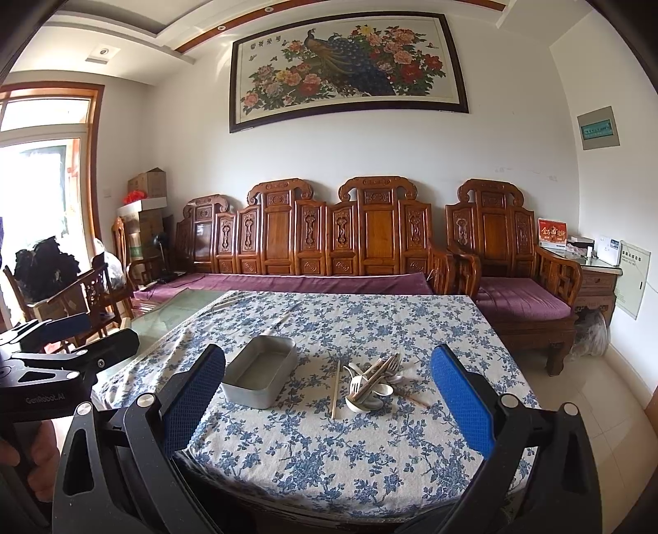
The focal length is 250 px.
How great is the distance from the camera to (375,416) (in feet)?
1.406

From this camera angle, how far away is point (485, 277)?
1376 millimetres

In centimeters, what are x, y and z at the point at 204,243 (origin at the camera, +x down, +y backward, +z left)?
(-28.6, -196.5, 104.3)

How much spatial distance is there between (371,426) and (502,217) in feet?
5.355

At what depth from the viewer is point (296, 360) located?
61.2 cm

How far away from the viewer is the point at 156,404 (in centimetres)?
6.3

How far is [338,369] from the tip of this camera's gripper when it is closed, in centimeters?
48.9

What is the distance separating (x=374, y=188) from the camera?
5.235 feet

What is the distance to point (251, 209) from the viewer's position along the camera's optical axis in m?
1.830

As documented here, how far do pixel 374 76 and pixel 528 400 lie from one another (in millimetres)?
1963

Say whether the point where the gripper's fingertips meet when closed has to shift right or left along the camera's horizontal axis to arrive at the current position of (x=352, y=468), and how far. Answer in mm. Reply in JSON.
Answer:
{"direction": "right", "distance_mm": 38}

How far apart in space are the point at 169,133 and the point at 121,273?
143.1 cm

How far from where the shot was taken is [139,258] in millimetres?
1744

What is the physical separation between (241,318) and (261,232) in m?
1.078

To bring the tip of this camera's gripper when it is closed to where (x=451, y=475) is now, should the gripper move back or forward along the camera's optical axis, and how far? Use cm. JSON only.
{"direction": "forward", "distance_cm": 14.2}

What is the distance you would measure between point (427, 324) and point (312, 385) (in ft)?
1.399

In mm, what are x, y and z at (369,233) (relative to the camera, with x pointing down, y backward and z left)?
(-288, -1630, -278)

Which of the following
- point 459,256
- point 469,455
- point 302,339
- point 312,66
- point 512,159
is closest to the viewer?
point 469,455

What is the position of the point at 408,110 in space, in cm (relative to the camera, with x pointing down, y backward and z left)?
(-115.7, -141.2, -55.8)

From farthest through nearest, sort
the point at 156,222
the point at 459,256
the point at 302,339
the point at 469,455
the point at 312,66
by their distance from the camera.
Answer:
the point at 156,222 > the point at 312,66 > the point at 459,256 > the point at 302,339 > the point at 469,455

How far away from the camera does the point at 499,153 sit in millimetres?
1326

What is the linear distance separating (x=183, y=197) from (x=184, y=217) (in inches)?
7.95

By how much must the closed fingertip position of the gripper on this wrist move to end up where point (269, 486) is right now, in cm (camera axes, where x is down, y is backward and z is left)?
(30.1, -16.7, 9.4)

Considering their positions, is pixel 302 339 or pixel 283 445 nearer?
pixel 283 445

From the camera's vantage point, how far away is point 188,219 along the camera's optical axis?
1987mm

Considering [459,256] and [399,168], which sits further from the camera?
[399,168]

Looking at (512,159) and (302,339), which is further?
(512,159)
